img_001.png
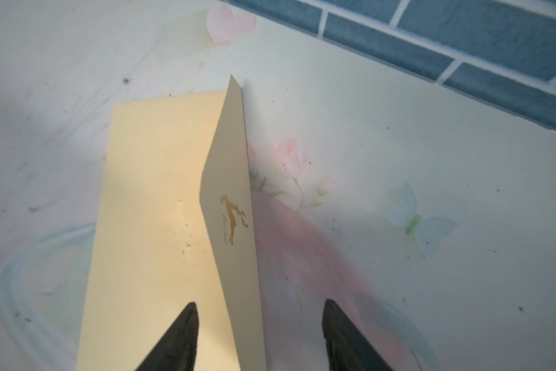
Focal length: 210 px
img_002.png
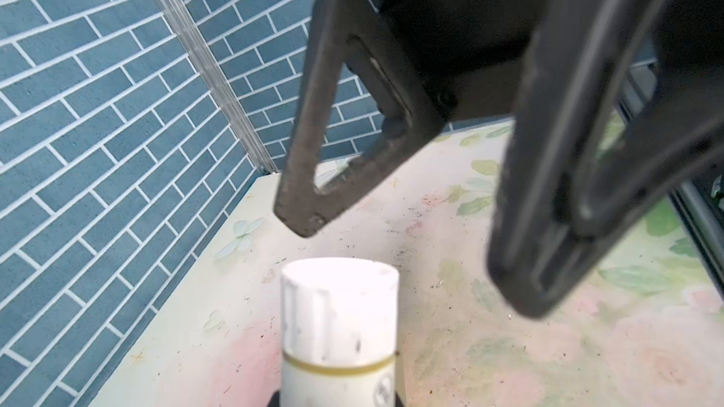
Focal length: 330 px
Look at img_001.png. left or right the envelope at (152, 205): left
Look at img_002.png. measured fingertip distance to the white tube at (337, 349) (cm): 4.3
